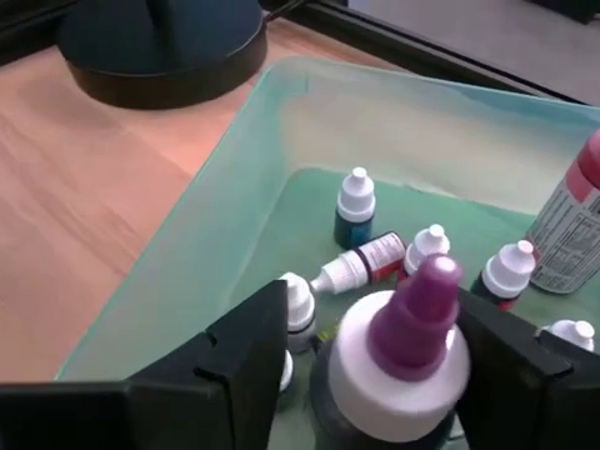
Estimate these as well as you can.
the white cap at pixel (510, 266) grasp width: 0.7 inches
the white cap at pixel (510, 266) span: 1.0 inches
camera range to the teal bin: 9.5 inches
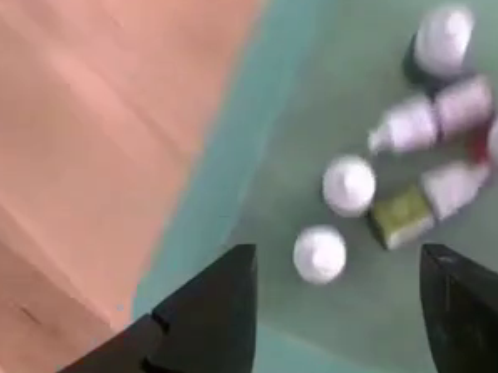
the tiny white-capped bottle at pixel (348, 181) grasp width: 0.8 inches
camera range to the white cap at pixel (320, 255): 7.8 inches
